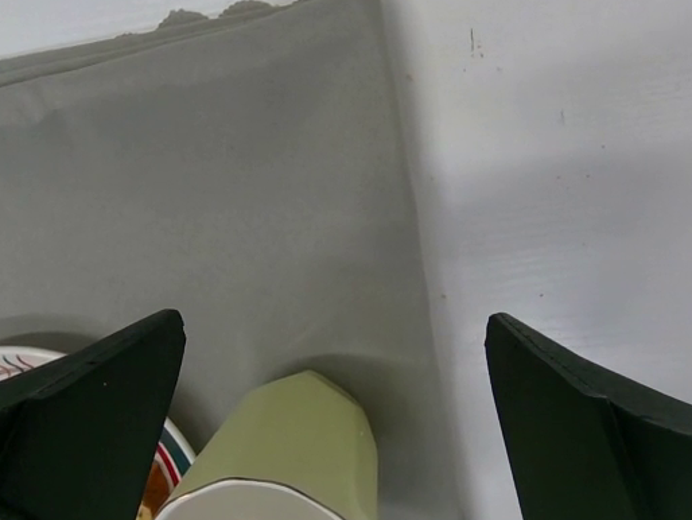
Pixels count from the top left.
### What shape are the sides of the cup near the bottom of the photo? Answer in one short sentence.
The cup has flat, faceted sides.

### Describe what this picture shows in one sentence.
Two dark gripper fingers reach over a white surface partly covered by a grey sheet, with a light green cup and part of a patterned dish at the bottom.

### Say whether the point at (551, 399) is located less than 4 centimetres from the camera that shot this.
No.

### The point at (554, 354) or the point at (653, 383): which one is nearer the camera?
The point at (554, 354).

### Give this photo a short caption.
Green cup and bowl on grey paper

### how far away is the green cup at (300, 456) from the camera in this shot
19.0 centimetres.

